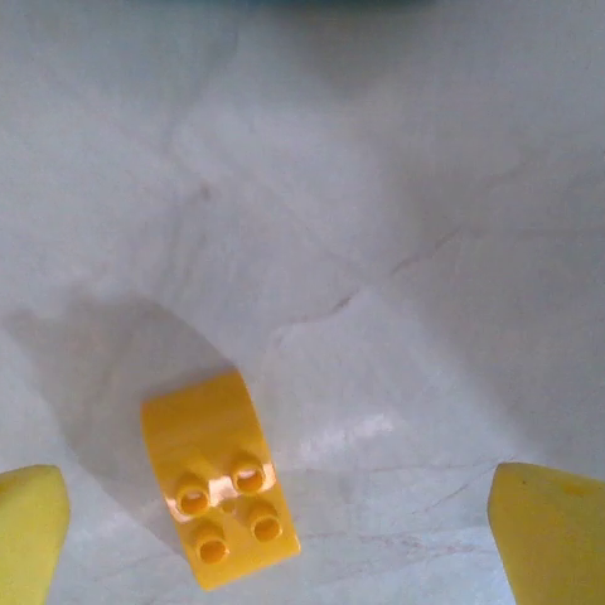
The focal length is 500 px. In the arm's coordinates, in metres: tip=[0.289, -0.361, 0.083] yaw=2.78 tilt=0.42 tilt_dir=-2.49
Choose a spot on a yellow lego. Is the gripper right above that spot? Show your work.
Yellow lego: at (219, 484)
Spot straight below the gripper: (237, 411)
Gap right in the picture: about -0.006 m
Gap up in the picture: about -0.018 m
Picture right, in the arm's axes = (cos(yaw), sin(yaw)) = (cos(2.78), sin(2.78)) = (-0.935, 0.354)
Picture up, in the arm's axes = (-sin(yaw), cos(yaw)) = (-0.354, -0.935)
Move = gap right * picture right + gap up * picture up = -0.006 * (-0.935, 0.354) + (-0.018) * (-0.354, -0.935) = (0.012, 0.015) m
Target = tip + move = (0.289, -0.361) + (0.012, 0.015) = (0.301, -0.346) m
Length of the move = sqrt(0.012^2 + 0.015^2) = 0.019 m
Lined up (within 0.02 m)? 0.019 < 0.02, so yes
